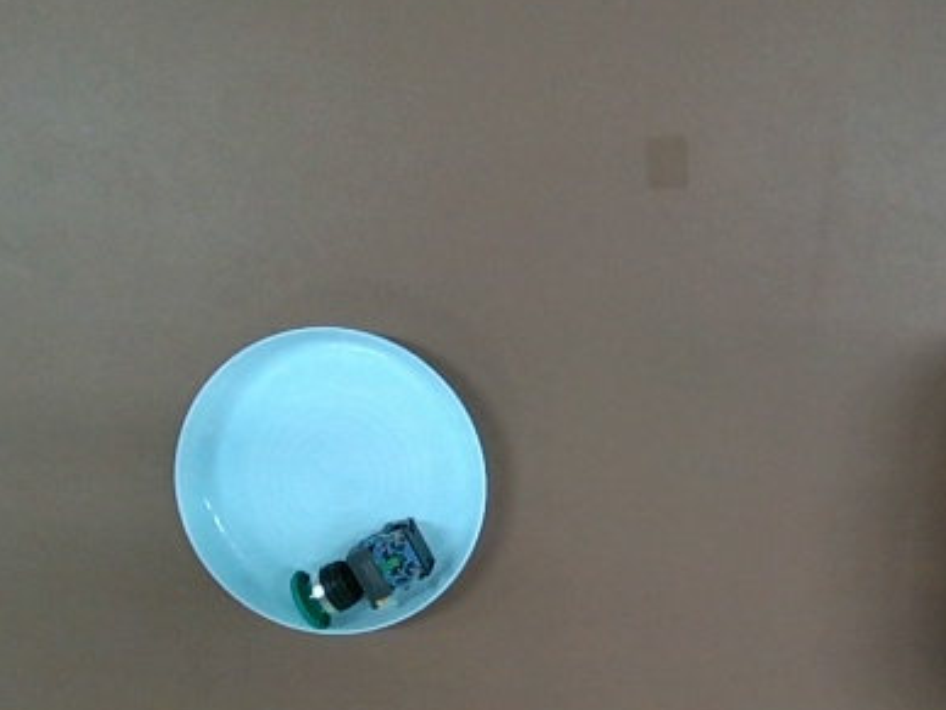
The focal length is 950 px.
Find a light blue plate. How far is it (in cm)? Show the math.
Pixel: (323, 437)
Endpoints: (176, 481), (486, 481)
Size in the image = 486 − 176 = 310 px
Actual size ≈ 18.3 cm
Depth = focal length × actual size ÷ size in the image = 950 × 18.3 ÷ 310 = 56.1 cm
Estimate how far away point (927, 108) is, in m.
0.545
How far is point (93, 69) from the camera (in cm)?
54.4
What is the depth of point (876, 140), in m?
0.547
